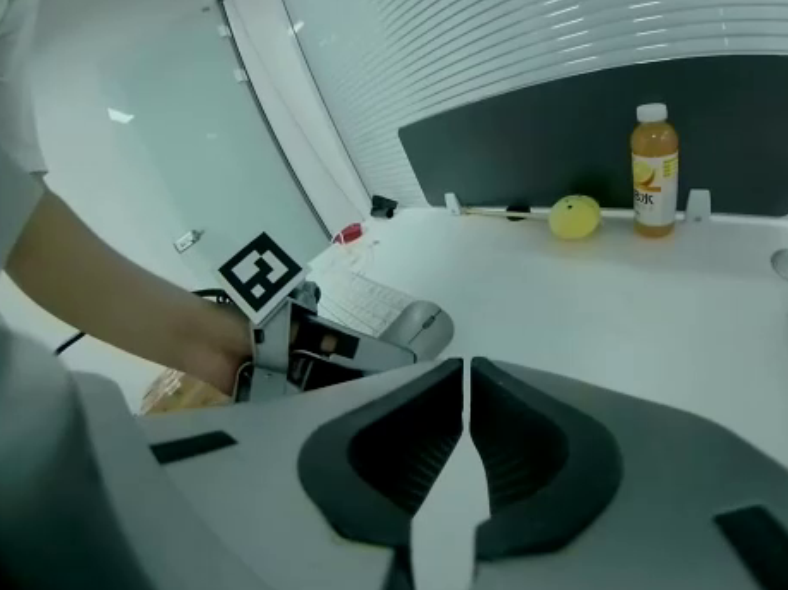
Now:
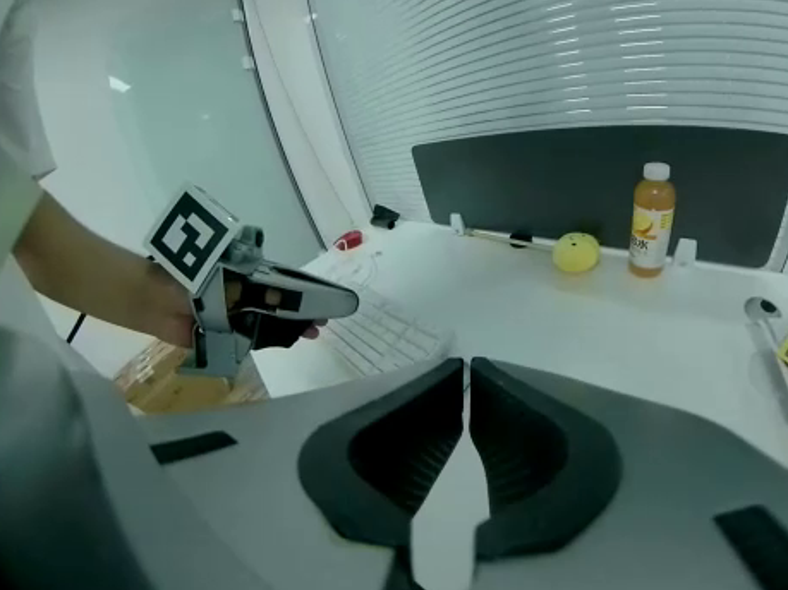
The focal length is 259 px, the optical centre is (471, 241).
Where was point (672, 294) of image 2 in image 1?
[687, 252]
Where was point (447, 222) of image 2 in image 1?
[442, 203]
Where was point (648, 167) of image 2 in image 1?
[641, 109]
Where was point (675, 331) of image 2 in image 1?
[693, 293]
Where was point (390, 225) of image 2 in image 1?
[389, 214]
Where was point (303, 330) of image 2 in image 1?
moved
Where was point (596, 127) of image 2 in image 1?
[581, 76]
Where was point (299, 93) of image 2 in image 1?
[295, 98]
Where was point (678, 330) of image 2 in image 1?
[697, 291]
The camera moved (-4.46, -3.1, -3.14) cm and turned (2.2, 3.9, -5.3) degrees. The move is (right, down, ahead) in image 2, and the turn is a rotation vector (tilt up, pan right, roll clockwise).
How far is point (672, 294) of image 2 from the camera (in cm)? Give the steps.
Match in image 1: (687, 252)
Lens distortion: too large to triangulate
Estimated depth ≈ 36.2 cm
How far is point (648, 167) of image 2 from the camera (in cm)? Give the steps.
Match in image 1: (641, 109)
Lens distortion: too large to triangulate
Estimated depth ≈ 34.3 cm
